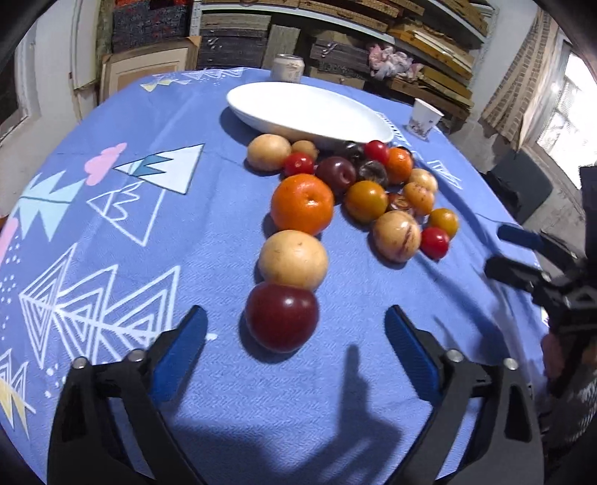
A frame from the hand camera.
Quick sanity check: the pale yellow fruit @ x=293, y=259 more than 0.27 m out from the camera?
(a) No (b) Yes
a
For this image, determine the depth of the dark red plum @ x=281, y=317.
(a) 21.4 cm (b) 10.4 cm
b
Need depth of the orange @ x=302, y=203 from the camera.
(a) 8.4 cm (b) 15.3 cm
b
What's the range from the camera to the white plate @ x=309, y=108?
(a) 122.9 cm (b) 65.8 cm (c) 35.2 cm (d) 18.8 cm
c
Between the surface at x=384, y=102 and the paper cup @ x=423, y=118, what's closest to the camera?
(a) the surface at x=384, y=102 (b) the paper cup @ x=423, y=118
b
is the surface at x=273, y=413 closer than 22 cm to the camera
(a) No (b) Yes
b
